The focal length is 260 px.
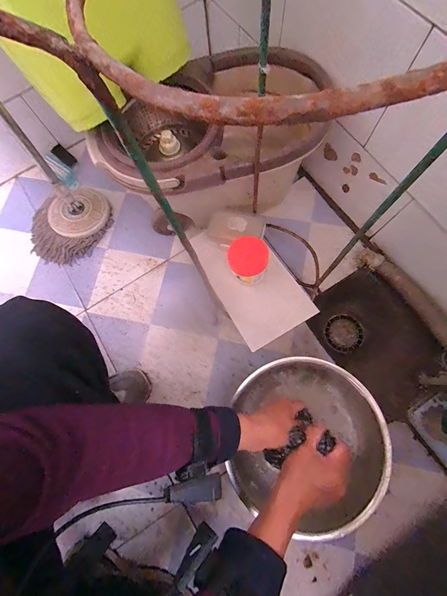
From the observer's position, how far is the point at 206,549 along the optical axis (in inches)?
13.50

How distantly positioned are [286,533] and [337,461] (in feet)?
0.382

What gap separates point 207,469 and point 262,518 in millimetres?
111

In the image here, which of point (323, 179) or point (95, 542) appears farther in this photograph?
point (323, 179)

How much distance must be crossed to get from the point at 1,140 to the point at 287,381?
3.290 ft

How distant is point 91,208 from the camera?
2.320 feet

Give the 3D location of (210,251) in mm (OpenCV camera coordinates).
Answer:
(-31, -110, 603)

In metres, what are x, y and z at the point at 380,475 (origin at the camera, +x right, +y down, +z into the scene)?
(0.283, 0.318, 0.461)

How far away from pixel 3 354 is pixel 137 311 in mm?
389

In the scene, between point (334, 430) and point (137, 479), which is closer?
point (137, 479)

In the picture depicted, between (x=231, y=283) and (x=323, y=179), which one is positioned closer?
(x=231, y=283)

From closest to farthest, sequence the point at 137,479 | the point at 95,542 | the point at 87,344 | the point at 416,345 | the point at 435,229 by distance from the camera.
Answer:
1. the point at 137,479
2. the point at 87,344
3. the point at 95,542
4. the point at 435,229
5. the point at 416,345

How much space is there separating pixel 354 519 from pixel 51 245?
0.910 m

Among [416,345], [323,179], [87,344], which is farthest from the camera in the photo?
[323,179]

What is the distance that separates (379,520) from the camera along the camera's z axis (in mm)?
520

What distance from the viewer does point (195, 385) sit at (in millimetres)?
616

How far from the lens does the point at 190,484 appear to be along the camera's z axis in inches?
13.01

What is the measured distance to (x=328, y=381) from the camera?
0.577 m

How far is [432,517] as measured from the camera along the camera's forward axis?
1.640 feet

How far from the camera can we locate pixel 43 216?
28.21 inches

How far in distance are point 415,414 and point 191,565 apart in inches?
21.27

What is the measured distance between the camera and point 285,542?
34.3 centimetres

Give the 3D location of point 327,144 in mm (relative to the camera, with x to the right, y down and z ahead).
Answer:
(248, -364, 610)
